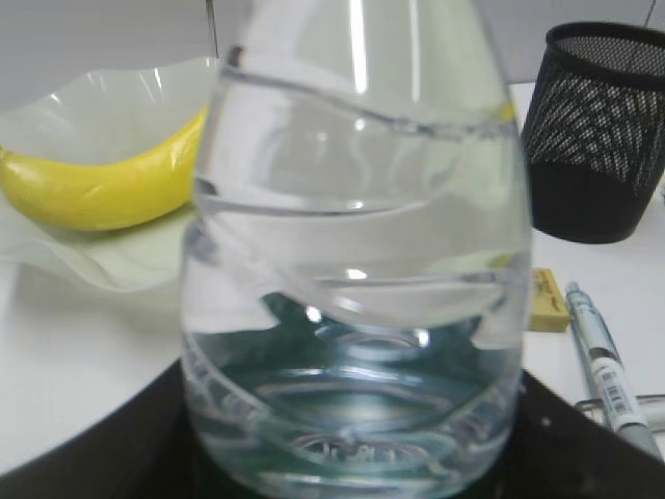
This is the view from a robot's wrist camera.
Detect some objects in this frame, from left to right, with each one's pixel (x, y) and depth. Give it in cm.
- white bowl: [101, 116]; 32.7 cm
- yellow banana: [147, 186]; 27.6 cm
- yellow block: [549, 312]; 23.4 cm
- black mesh pen holder: [593, 135]; 26.0 cm
- pen: [623, 414]; 18.3 cm

